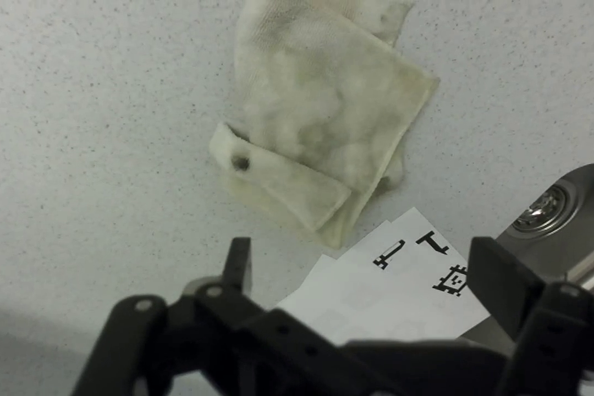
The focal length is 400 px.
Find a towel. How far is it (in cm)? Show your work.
Position in the image: (333, 94)
Opposite edges: (236, 94), (403, 132)
Apparent size = sqrt((403 - 236)^2 + (132 - 94)^2) = 171 px
True size ≈ 14.1 cm
Depth = focal length * true size / apparent size = 400 * 14.1 / 171 = 33.0 cm
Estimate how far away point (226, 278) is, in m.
0.127
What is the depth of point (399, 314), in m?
0.481
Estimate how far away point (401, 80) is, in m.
0.314
